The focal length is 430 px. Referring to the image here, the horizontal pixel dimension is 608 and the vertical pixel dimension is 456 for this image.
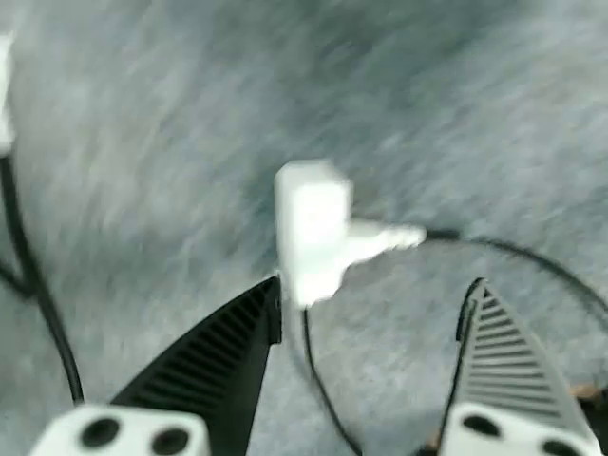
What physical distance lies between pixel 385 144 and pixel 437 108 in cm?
2.3

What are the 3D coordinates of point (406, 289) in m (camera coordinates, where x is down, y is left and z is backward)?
(0.028, -0.048, -0.202)

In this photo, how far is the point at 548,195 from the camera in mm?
180

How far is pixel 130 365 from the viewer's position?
0.224 metres

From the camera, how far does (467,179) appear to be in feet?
0.582

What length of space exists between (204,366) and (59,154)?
0.422ft

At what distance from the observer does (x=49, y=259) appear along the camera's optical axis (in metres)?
0.197

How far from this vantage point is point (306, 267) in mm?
172

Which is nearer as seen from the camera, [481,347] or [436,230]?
[481,347]

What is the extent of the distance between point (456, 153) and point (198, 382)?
134mm

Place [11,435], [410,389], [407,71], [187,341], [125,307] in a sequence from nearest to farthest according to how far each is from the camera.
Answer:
1. [187,341]
2. [407,71]
3. [125,307]
4. [410,389]
5. [11,435]

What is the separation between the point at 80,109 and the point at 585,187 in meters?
0.206

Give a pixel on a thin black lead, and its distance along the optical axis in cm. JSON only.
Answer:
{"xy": [518, 252], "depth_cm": 19.2}

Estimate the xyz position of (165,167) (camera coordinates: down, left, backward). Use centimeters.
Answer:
(-2.6, 5.7, -17.7)

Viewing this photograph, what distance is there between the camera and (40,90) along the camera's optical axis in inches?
6.46

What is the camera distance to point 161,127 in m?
0.169

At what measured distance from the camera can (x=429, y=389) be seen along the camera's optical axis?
23.1 centimetres

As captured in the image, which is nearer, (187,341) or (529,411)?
(529,411)
